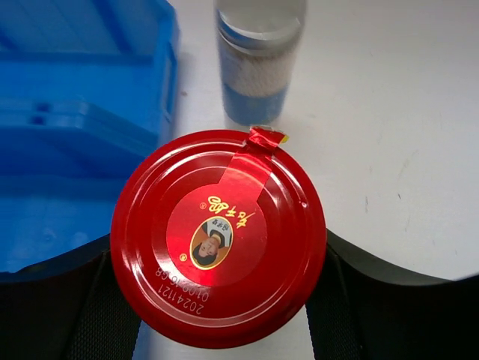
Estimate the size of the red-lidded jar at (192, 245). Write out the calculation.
Physical size ≈ 6.4 cm
Endpoints: (113, 265), (322, 213)
Size in the image = √((322 − 113)² + (265 − 213)²) = 215 px
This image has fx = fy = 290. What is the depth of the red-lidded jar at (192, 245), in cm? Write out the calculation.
Distance from the camera = focal length × physical size ÷ size in the image = 290 × 6.4 ÷ 215 = 8.6 cm
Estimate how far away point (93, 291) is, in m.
0.082
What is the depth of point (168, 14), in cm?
28.5
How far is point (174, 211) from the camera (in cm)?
8.6
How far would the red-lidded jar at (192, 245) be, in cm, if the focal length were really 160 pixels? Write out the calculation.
Distance from the camera = focal length × physical size ÷ size in the image = 160 × 6.4 ÷ 215 = 4.8 cm
